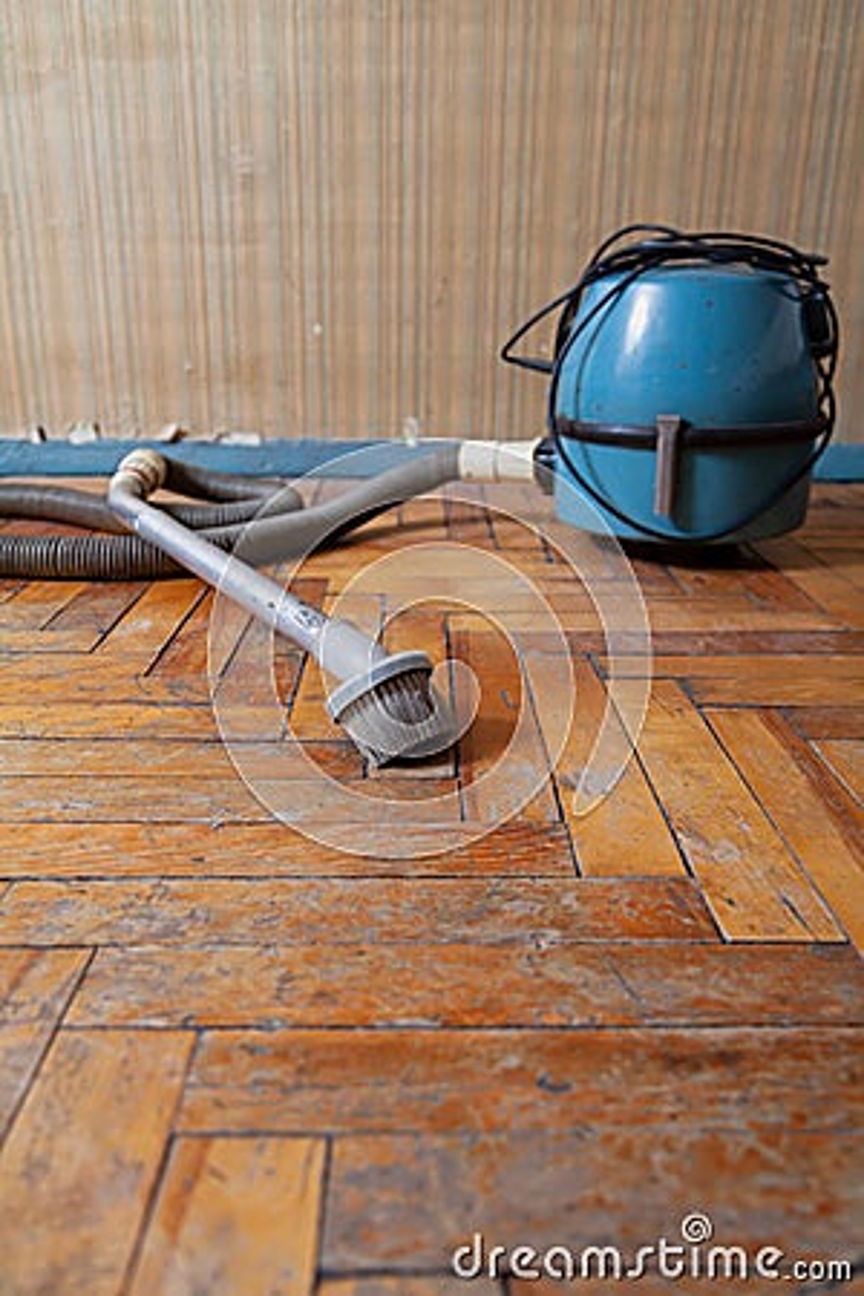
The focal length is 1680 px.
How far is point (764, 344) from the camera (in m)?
1.790
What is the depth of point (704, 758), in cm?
138.1
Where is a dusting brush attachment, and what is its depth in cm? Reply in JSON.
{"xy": [396, 709], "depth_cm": 134.3}
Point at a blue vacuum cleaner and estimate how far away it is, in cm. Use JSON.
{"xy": [689, 387], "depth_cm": 178.9}
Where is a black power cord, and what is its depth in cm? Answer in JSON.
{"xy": [689, 252], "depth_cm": 179.6}
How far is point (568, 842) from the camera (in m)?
1.260
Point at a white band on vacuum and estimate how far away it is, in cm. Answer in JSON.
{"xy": [496, 459], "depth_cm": 206.8}
